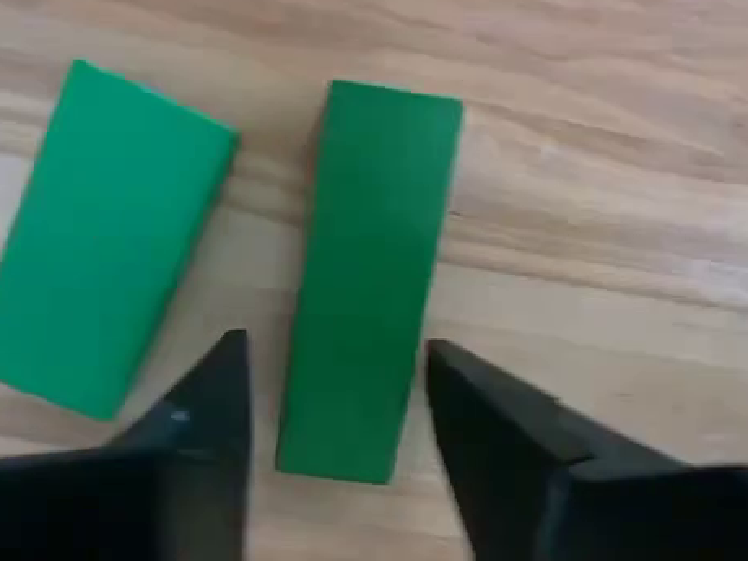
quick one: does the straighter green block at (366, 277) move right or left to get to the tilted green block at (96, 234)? Left
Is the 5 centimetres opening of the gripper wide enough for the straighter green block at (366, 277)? Yes
